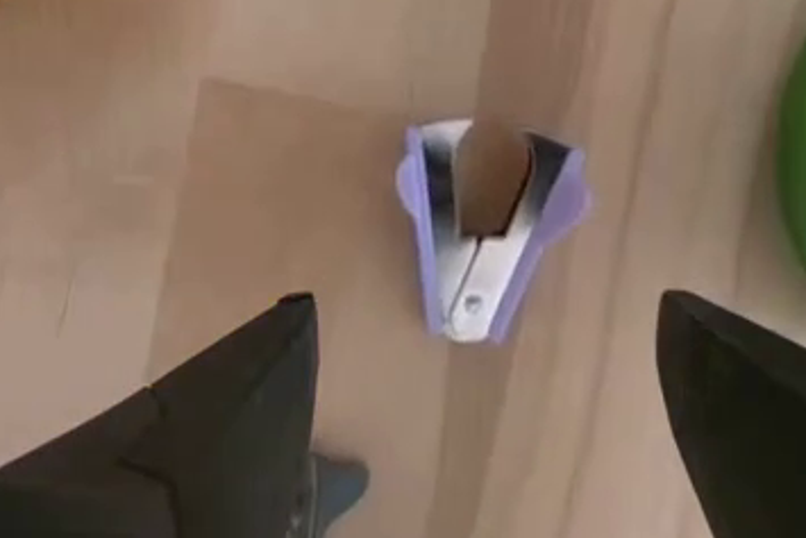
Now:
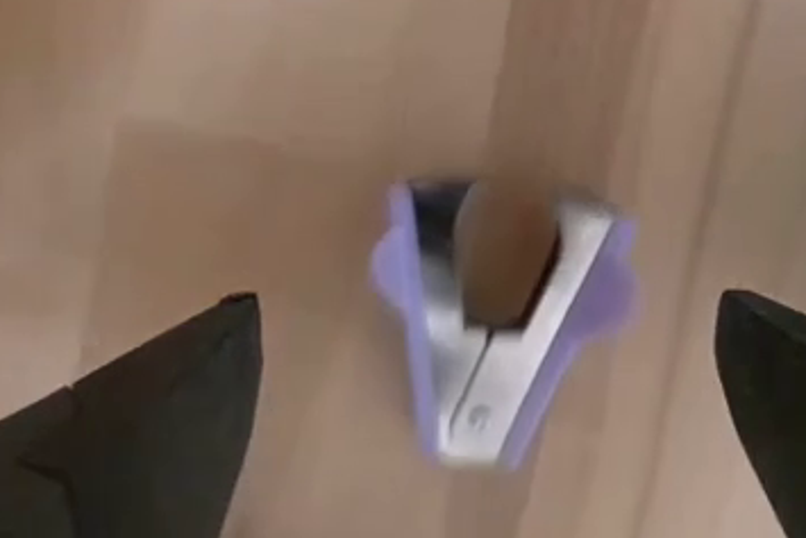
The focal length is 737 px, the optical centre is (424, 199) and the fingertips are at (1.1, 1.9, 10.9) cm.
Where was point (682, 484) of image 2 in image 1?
[626, 362]
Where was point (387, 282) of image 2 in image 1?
[403, 194]
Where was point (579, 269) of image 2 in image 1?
[545, 191]
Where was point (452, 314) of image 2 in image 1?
[452, 227]
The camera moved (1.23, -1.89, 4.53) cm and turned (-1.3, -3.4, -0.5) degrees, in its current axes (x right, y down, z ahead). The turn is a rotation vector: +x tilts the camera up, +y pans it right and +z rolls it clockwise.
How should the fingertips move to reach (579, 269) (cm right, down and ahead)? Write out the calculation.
Same point in image 1: (545, 191)
Lens distortion: small
Corrected for the turn = (545, 191) rotated by (1.3, 3.4, 0.5) degrees = (591, 175)
Parallax in y = 175 - 269 = -94 px
Pixels from centre = 175 - 199 = -24 px
Depth = (focal length × move down - pixels from centre × move ahead) / parallax = (737 × (-1.89) - (-24) × 4.53) / (-94) = (-1392.93 - (-108.72)) / (-94) = -1284.21 / (-94) = 13.7 cm
Right of the camera = (x - centre x) × depth / focal length = (579 - 424) × 13.7 / 737 = 2.9 cm
Down from the camera = (y - centre y) × depth / focal length = (269 - 199) × 13.7 / 737 = 1.3 cm
Offset = (right, down, depth) - fingertips = (2.9, 1.3, 13.7) - (1.1, 1.9, 10.9) = (1.8, -0.6, 2.8) cm
Between the fingers? no
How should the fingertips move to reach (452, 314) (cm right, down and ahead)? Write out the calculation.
Same point in image 1: (452, 227)
Lens distortion: small
Corrected for the turn = (452, 227) rotated by (1.3, 3.4, 0.5) degrees = (496, 211)
Parallax in y = 211 - 314 = -103 px
Pixels from centre = 211 - 199 = 12 px
Depth = (focal length × move down - pixels from centre × move ahead) / parallax = (737 × (-1.89) - 12 × 4.53) / (-103) = (-1392.93 - 54.36) / (-103) = -1447.29 / (-103) = 14.1 cm
Right of the camera = (x - centre x) × depth / focal length = (452 - 424) × 14.1 / 737 = 0.5 cm
Down from the camera = (y - centre y) × depth / focal length = (314 - 199) × 14.1 / 737 = 2.2 cm
Offset = (right, down, depth) - fingertips = (0.5, 2.2, 14.1) - (1.1, 1.9, 10.9) = (-0.6, 0.3, 3.2) cm
Between the fingers? no
